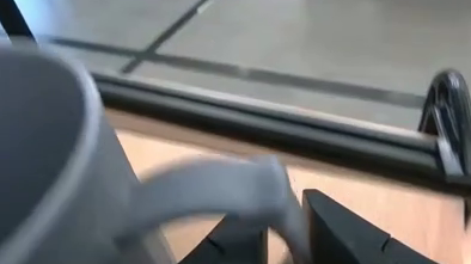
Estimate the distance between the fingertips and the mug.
8.1 centimetres
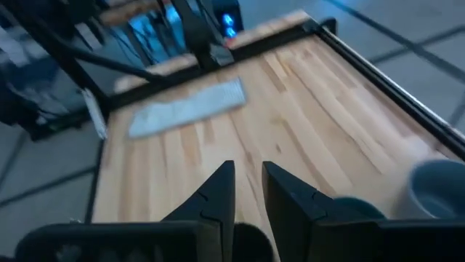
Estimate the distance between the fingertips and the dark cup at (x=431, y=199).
35.2 centimetres
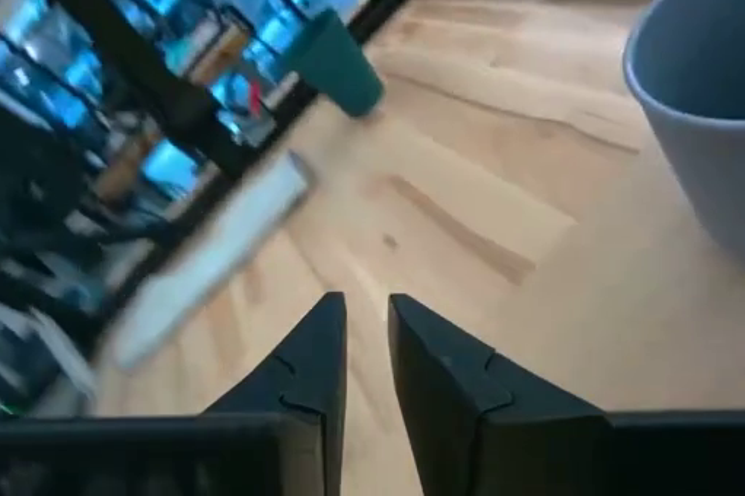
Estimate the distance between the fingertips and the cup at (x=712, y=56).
15.0 centimetres
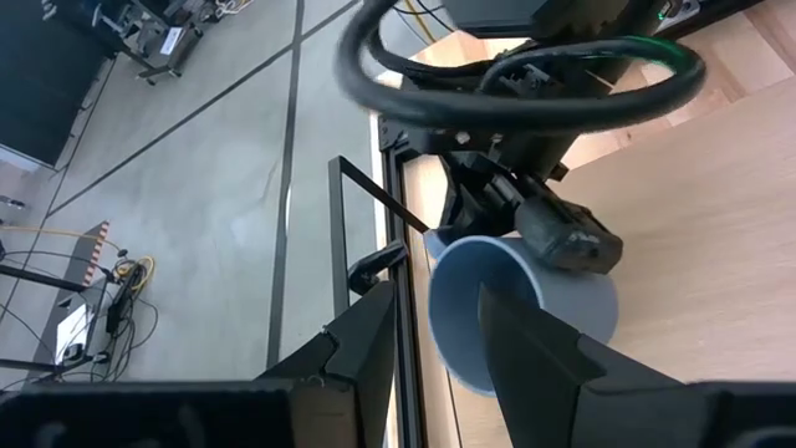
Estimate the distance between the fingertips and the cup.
12.8 centimetres
